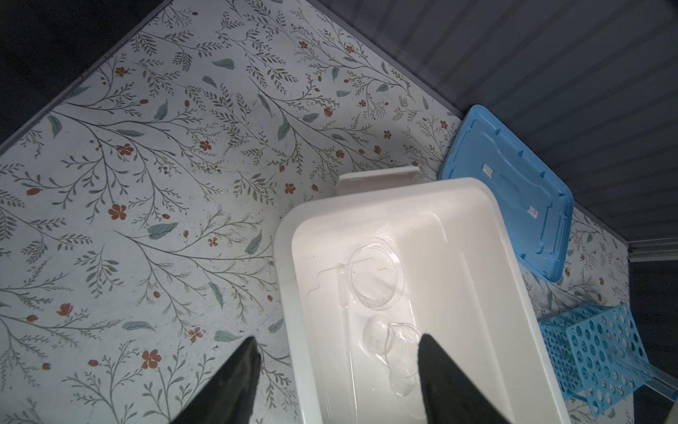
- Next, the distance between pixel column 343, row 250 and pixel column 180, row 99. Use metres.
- approximately 0.312 metres
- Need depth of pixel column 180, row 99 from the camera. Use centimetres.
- approximately 34.0 centimetres
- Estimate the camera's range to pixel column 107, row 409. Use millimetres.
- approximately 246 millimetres
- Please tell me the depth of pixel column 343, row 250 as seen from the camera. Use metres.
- approximately 0.370 metres
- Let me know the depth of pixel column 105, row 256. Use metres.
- approximately 0.273 metres
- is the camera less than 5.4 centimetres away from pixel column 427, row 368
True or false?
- false
